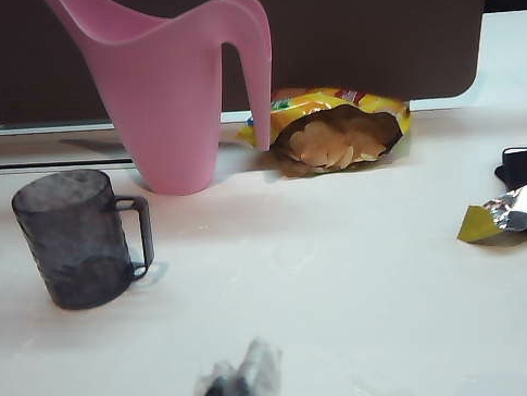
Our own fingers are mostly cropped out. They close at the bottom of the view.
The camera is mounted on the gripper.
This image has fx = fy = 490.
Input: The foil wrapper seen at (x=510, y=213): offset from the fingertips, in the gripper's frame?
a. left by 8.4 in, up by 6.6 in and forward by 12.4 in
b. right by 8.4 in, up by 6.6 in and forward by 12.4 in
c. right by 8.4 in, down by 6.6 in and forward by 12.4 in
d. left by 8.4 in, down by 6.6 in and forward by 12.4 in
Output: c. right by 8.4 in, down by 6.6 in and forward by 12.4 in
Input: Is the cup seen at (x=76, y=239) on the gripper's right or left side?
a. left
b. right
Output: a. left
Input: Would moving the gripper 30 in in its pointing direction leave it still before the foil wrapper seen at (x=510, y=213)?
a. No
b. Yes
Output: a. No
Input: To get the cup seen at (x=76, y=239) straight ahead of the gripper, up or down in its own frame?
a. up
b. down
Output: b. down
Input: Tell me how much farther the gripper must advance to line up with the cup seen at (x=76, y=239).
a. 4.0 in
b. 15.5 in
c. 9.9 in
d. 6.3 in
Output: c. 9.9 in
